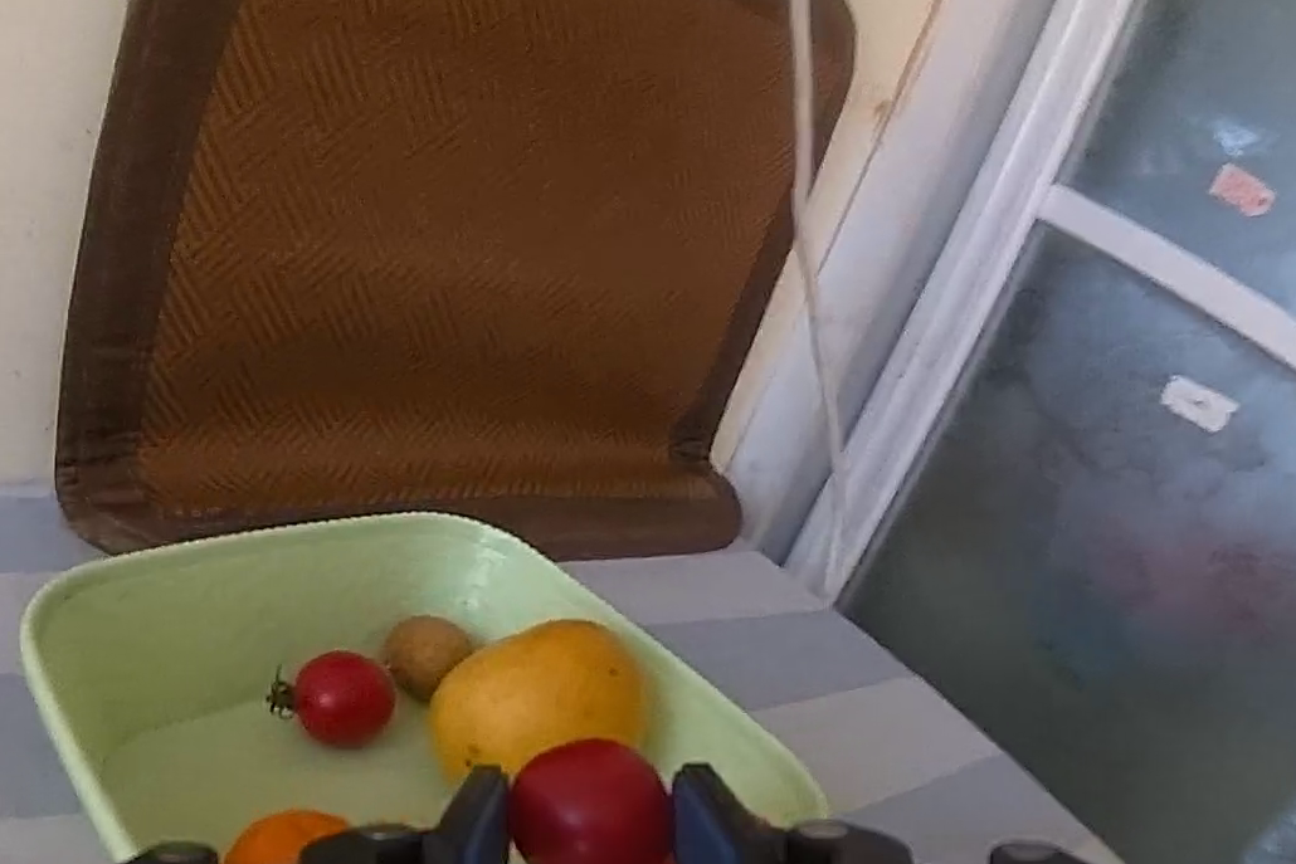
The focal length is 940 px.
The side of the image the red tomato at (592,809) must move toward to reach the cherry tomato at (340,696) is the left.
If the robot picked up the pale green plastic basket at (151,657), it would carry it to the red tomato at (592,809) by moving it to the right in the frame.
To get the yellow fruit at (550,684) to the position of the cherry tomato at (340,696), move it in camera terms 6cm to the left, 1cm down and 2cm forward.
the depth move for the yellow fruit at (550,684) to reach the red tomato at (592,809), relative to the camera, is closer
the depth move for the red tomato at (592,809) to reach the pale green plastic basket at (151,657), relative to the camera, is farther
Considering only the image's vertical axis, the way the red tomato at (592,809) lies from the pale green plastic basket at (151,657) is down.
